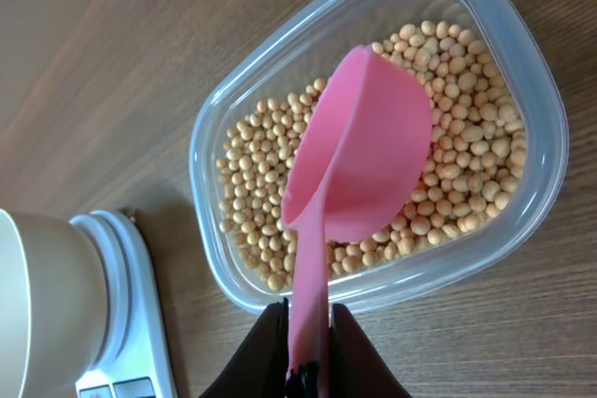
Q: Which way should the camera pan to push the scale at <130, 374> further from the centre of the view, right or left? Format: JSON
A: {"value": "right"}
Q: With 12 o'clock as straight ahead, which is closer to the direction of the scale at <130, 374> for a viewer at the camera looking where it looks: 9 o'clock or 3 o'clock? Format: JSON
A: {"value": "9 o'clock"}
